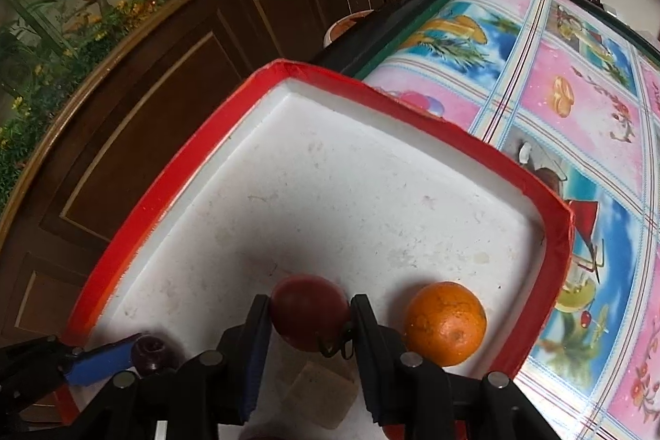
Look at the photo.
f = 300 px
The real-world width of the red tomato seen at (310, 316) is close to 3.1 centimeters.
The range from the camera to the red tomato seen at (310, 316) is 10.5 centimeters.
